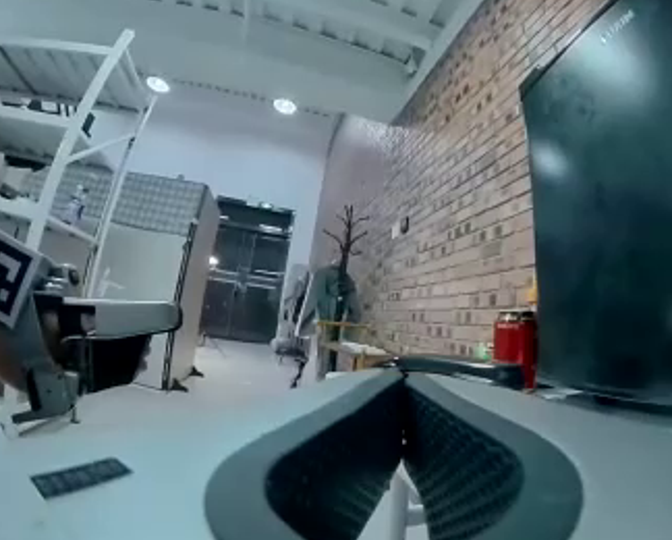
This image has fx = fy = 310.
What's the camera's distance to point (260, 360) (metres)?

4.599

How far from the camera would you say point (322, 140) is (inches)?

226.1

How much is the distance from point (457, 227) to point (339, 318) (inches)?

54.6

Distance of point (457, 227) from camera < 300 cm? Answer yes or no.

Yes

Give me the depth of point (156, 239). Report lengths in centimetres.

270.5

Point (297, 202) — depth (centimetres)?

575.7

